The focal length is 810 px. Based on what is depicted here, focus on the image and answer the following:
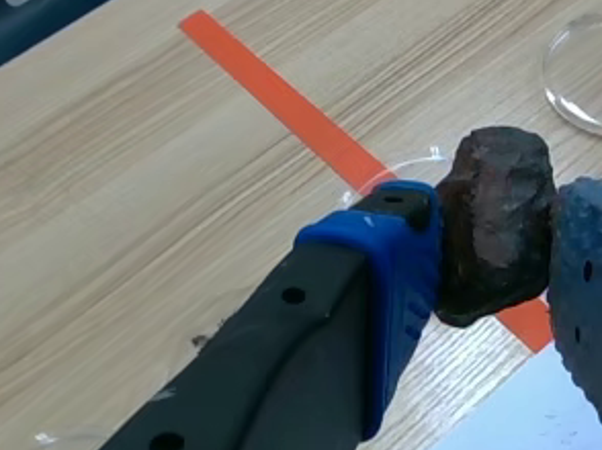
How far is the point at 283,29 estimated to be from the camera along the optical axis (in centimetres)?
46.4

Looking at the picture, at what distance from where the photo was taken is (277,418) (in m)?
0.089

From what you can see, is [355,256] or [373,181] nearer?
[355,256]

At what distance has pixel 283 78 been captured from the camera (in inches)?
17.32

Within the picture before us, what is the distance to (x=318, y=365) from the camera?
0.101 meters

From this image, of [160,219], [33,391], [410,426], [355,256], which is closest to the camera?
[355,256]

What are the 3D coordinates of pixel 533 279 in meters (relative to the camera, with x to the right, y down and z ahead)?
(0.044, 0.010, 0.149)

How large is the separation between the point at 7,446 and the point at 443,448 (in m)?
0.184

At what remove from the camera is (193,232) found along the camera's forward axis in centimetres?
39.5

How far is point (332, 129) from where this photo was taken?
0.409 metres

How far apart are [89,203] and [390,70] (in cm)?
16.9

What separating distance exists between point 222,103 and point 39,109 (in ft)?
0.368

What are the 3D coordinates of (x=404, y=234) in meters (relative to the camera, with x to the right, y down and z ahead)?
(0.016, 0.001, 0.126)

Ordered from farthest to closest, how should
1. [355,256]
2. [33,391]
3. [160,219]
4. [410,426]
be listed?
[160,219]
[33,391]
[410,426]
[355,256]

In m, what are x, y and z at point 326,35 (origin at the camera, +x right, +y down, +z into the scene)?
(0.015, -0.106, 0.451)

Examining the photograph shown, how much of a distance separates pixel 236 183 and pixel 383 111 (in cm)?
8.2

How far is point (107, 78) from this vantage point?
0.479 m

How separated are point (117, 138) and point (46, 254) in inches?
2.97

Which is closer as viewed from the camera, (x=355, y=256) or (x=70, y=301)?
(x=355, y=256)

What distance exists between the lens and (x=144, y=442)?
81 mm

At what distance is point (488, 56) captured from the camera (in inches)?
16.21

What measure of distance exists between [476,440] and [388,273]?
205 mm

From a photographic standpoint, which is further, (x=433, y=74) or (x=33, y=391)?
(x=433, y=74)
